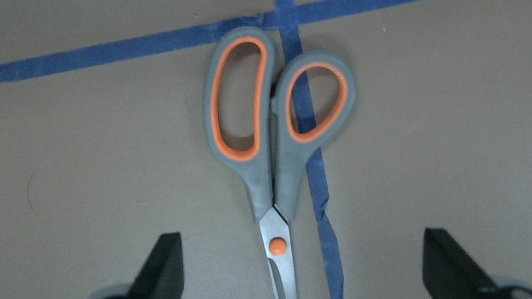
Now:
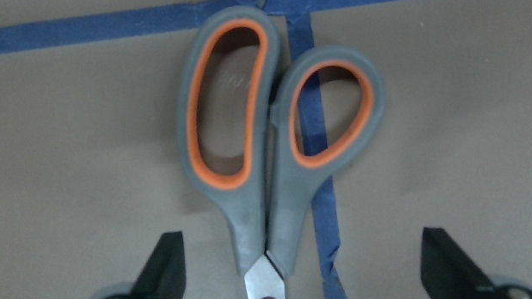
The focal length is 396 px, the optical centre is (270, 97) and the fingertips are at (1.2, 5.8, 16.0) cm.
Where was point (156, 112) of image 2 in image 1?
[187, 107]
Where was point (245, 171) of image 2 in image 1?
[255, 148]
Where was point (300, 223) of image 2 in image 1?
[298, 183]
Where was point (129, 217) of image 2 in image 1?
[172, 185]
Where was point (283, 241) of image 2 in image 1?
[286, 196]
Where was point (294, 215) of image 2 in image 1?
[293, 178]
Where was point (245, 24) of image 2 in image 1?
[249, 40]
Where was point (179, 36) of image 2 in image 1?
[200, 50]
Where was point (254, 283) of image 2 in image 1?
[266, 227]
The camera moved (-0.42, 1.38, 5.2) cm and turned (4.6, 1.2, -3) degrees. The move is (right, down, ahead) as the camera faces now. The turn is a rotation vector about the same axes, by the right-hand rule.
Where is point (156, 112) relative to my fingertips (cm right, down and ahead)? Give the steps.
Same point in image 1: (187, 107)
Lens distortion: small, but the parallax is too slight for a reliable depth
Depth by eye: about 15.6 cm
Right of the camera = (x - centre x) * depth / focal length = (156 - 270) * 15.6 / 396 = -4.5 cm
Down from the camera = (y - centre y) * depth / focal length = (112 - 97) * 15.6 / 396 = 0.6 cm
Offset = (right, down, depth) - fingertips = (-4.5, 0.6, 15.6) - (1.2, 5.8, 16.0) = (-5.7, -5.2, -0.4) cm
Between the fingers? no
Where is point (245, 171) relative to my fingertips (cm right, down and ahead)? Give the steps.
Same point in image 1: (255, 148)
Lens distortion: small
With the camera's turn undone = (255, 148) rotated by (-4.6, -1.2, 3) degrees = (243, 180)
Parallax in y = 180 - 171 = 9 px, too small to triangulate
Depth by eye: about 15.3 cm
Right of the camera = (x - centre x) * depth / focal length = (245 - 270) * 15.3 / 396 = -1.0 cm
Down from the camera = (y - centre y) * depth / focal length = (171 - 97) * 15.3 / 396 = 2.9 cm
Offset = (right, down, depth) - fingertips = (-1.0, 2.9, 15.3) - (1.2, 5.8, 16.0) = (-2.2, -2.9, -0.7) cm
Between the fingers? no
